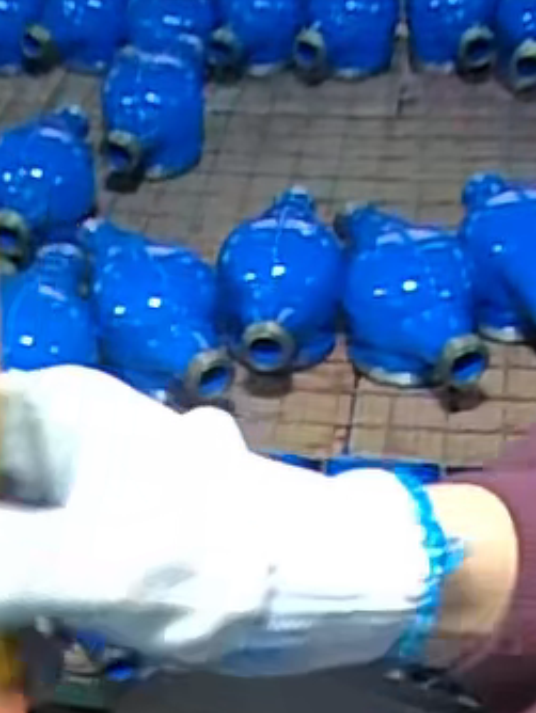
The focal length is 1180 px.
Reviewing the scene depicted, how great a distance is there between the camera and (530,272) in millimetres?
799

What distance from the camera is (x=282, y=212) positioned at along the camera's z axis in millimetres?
843

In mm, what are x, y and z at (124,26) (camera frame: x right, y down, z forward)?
(-139, -315, 1169)

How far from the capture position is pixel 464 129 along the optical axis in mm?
1103

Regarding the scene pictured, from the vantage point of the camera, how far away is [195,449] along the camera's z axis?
0.289m

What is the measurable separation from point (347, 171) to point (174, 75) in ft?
0.557

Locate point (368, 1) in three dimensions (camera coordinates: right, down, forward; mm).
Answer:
(92, -331, 1163)

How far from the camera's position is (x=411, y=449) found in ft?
2.462

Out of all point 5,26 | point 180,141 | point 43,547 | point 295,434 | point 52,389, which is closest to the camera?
point 43,547

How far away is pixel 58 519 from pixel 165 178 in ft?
2.645

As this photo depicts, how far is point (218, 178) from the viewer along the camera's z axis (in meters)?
1.031

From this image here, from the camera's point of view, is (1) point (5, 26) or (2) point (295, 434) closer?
(2) point (295, 434)

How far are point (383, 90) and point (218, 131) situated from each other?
0.171m

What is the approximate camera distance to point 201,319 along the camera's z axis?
0.757 m

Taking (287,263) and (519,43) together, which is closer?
(287,263)

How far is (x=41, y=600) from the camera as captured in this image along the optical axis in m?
0.239

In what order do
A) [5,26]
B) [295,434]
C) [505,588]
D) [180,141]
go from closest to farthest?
[505,588] < [295,434] < [180,141] < [5,26]

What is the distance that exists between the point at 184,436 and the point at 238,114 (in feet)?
2.921

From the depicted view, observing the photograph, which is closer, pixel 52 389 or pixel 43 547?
pixel 43 547

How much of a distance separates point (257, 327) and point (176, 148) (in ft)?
1.120

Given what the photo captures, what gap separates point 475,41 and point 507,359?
0.458 metres

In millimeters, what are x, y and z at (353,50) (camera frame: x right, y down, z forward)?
(80, -292, 1183)

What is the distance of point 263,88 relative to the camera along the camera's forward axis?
1.166 metres
